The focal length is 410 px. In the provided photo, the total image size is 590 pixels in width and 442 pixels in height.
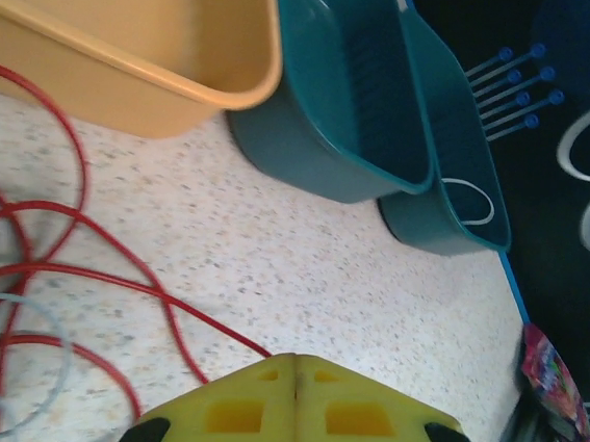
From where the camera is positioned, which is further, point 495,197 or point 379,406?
point 495,197

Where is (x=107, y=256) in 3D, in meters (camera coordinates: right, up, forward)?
(-0.084, -0.016, 0.179)

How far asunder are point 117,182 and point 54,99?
4.4 cm

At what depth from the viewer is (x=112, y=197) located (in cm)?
18.9

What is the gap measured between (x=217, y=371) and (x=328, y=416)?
14.3cm

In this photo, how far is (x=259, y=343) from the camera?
0.225 meters

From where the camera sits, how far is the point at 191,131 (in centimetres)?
23.7

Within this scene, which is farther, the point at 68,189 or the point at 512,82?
the point at 512,82

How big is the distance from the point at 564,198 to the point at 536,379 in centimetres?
27.4

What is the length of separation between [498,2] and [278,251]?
1.948 ft

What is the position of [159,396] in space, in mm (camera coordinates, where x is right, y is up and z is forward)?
(-60, -78, 176)

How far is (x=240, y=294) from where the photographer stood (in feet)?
0.744

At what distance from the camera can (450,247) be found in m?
0.370

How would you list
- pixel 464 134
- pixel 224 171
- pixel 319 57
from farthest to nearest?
pixel 464 134, pixel 319 57, pixel 224 171

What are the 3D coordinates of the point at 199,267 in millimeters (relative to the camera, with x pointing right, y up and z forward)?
(-50, -25, 212)

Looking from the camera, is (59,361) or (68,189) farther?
(68,189)

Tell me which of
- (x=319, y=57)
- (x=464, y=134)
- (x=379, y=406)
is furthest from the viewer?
(x=464, y=134)

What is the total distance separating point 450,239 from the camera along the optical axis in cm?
34.8

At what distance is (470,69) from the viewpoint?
0.652m

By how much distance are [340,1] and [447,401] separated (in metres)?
0.385

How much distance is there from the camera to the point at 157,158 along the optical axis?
0.702ft

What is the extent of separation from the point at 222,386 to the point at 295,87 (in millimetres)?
167

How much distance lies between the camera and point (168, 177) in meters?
0.215
